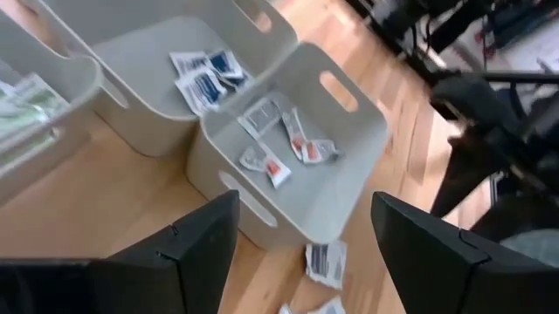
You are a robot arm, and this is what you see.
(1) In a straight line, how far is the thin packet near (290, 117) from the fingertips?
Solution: roughly 9.6 inches
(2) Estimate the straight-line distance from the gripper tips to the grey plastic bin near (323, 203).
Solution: roughly 7.8 inches
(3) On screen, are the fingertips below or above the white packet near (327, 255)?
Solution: above
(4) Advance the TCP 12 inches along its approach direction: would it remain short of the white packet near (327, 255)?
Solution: nope
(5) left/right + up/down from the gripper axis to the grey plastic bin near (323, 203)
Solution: right 1.4 inches, down 3.7 inches
